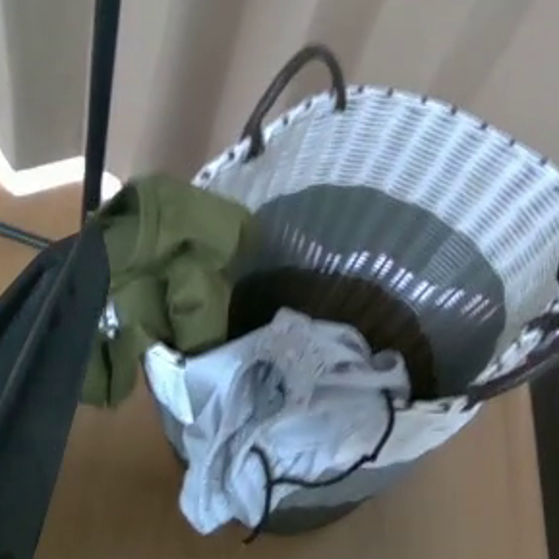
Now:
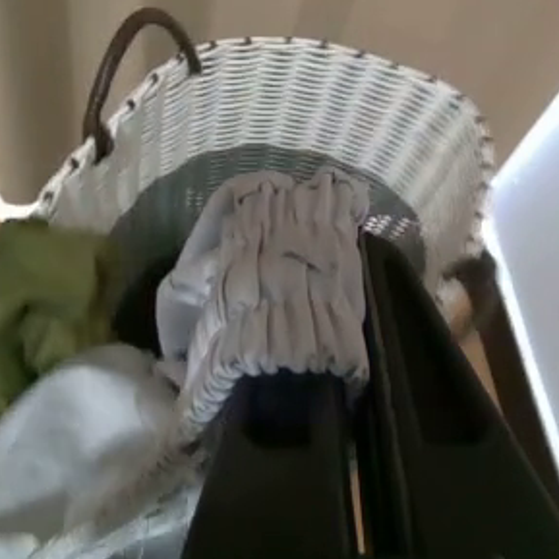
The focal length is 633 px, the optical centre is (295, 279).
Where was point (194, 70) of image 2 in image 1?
[339, 108]
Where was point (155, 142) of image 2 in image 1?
[290, 162]
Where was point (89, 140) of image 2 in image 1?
[247, 140]
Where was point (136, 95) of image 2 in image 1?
[291, 114]
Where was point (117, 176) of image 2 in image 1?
[254, 180]
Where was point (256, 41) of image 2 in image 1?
[396, 96]
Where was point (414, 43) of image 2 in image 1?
[529, 133]
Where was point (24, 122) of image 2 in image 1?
[169, 130]
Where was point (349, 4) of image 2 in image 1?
[478, 86]
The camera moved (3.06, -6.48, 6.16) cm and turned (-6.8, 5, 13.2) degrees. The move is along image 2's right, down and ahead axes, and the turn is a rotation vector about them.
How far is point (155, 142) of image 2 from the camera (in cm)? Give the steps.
In image 1: (290, 162)
Lens distortion: small
Corrected for the turn = (290, 162) rotated by (6.8, -5, -13.2) degrees = (198, 93)
Disparity in y = 93 − 142 = -49 px
Pixels from centre = 93 − 279 = -186 px
Depth = (focal length × move down − pixels from centre × move ahead) / disparity = (633 × (-6.48) − (-186) × 6.16) / (-49) = (-4101.84 − (-1145.76)) / (-49) = -2956.08 / (-49) = 60.3 cm
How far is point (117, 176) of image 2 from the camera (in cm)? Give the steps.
In image 1: (254, 180)
Lens distortion: small
Corrected for the turn = (254, 180) rotated by (6.8, -5, -13.2) degrees = (165, 119)
Disparity in y = 119 − 176 = -57 px
Pixels from centre = 119 − 279 = -160 px
Depth = (focal length × move down − pixels from centre × move ahead) / disparity = (633 × (-6.48) − (-160) × 6.16) / (-57) = (-4101.84 − (-985.6)) / (-57) = -3116.24 / (-57) = 54.7 cm
